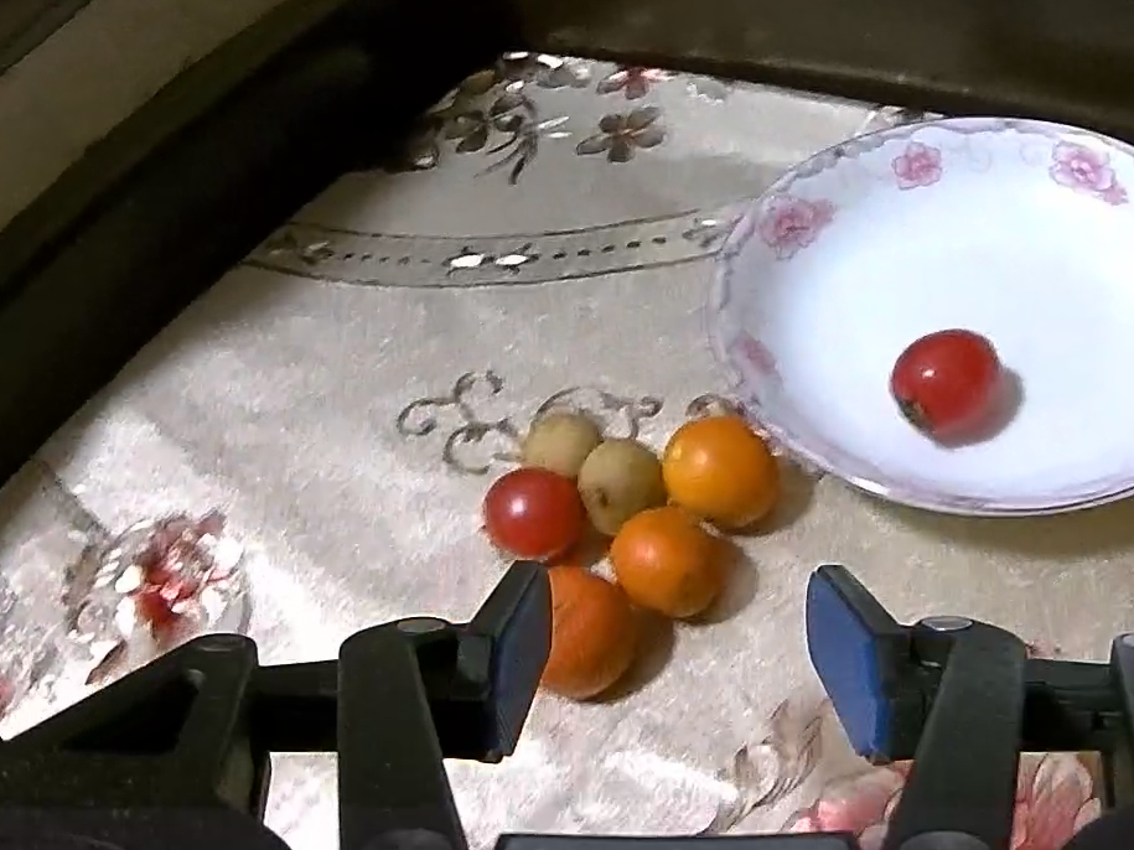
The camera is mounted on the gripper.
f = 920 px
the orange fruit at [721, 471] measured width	34 millimetres
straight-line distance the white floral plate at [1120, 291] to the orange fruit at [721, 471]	157 millimetres
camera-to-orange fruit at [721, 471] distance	255 millimetres
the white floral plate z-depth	295 millimetres
